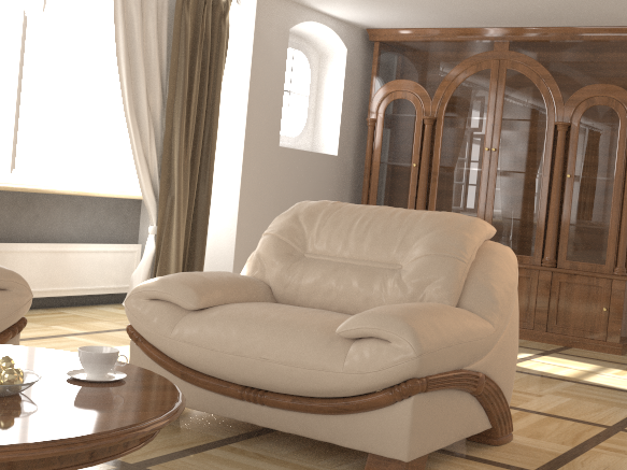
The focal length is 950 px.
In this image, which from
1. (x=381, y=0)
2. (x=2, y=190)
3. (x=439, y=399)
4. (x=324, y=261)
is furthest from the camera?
(x=381, y=0)

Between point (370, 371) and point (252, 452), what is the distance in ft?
1.87

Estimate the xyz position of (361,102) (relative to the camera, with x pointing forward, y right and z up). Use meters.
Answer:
(7.88, 0.40, 1.10)

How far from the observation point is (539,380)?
17.3ft

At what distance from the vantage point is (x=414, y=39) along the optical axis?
749 centimetres

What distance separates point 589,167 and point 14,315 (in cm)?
446

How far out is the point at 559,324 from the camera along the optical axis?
6811mm

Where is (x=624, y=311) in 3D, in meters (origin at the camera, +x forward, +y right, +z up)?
(6.57, 2.18, -0.54)

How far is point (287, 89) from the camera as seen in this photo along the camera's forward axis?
24.4 feet

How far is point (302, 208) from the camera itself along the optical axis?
418 cm

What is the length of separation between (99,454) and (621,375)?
430cm

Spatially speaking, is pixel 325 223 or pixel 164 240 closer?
pixel 325 223

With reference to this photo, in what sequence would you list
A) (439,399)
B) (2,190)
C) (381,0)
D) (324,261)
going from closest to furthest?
(439,399) → (324,261) → (2,190) → (381,0)

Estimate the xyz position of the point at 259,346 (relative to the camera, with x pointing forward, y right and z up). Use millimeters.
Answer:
(3372, -187, -393)

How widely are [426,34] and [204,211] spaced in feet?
7.70

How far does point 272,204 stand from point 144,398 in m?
4.69

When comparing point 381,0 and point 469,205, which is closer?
point 381,0

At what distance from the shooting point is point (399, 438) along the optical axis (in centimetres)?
311

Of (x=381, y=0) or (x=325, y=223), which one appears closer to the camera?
(x=325, y=223)

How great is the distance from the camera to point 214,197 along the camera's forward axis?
22.2 ft

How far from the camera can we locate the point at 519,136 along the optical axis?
23.1 ft

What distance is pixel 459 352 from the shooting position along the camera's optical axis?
3.30 m

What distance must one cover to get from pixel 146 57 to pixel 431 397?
11.8 ft
